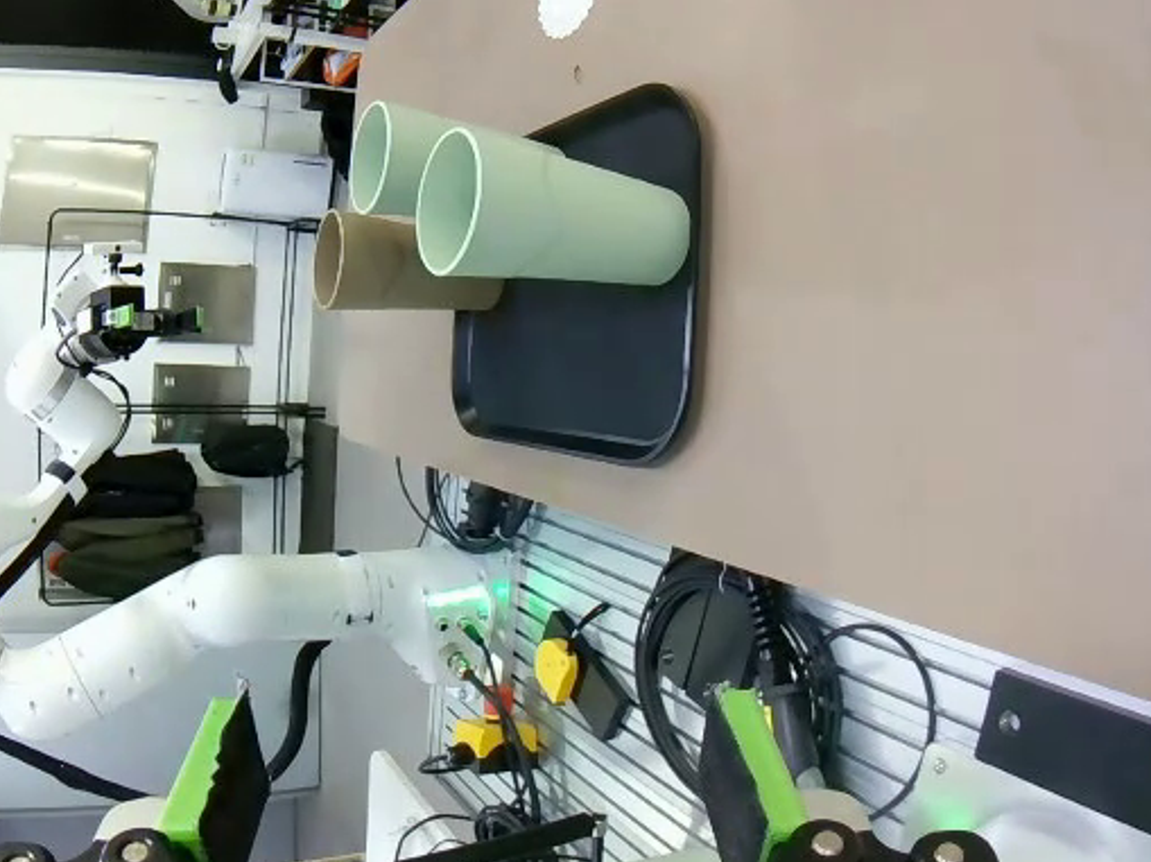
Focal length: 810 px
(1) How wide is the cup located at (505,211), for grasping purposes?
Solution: 0.075 meters
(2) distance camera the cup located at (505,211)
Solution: 0.424 meters
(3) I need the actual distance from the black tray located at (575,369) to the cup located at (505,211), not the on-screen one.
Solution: 0.212 meters
